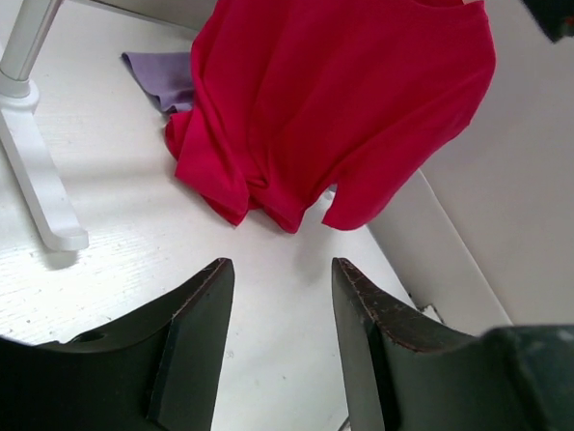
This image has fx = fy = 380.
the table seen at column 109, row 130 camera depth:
47.2 centimetres
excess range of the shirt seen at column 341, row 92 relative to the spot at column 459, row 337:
45.8 centimetres
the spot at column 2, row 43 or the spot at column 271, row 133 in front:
the spot at column 2, row 43
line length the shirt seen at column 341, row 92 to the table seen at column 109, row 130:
30.8 centimetres
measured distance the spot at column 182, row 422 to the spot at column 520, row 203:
76.5 centimetres
